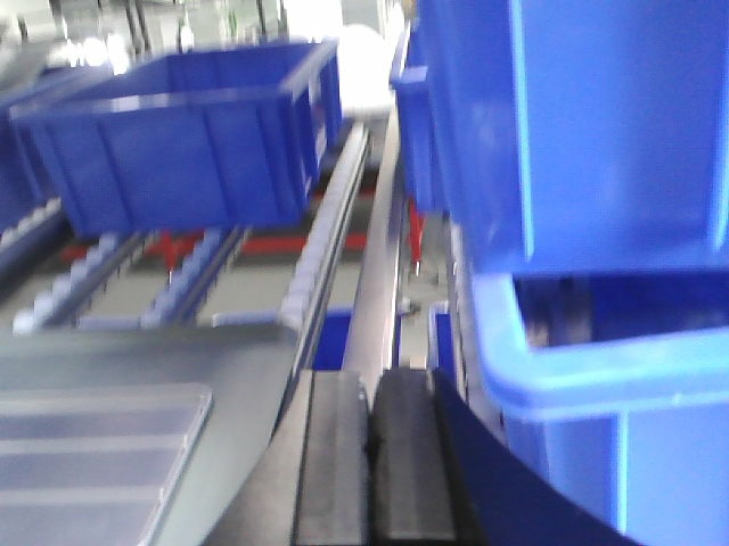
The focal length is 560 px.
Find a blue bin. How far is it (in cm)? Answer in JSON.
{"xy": [194, 141], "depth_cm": 66.6}
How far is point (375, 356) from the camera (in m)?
0.428
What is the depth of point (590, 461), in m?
0.211
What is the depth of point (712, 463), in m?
0.207
